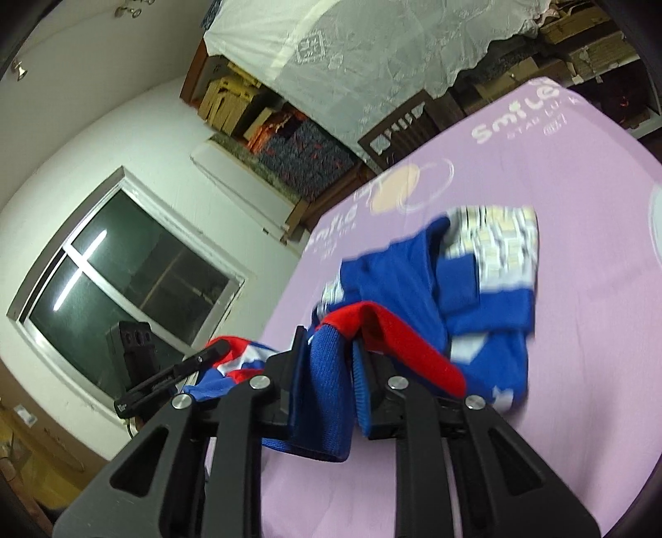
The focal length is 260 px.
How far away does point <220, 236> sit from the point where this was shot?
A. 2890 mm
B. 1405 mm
B.
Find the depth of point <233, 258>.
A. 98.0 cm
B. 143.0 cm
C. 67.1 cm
B.
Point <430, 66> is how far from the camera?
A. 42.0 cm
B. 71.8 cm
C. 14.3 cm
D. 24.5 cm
B.
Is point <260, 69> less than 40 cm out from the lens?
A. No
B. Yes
A.
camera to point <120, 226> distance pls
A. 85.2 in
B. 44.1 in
B.
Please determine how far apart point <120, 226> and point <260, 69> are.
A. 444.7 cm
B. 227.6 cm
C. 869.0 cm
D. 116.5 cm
D.
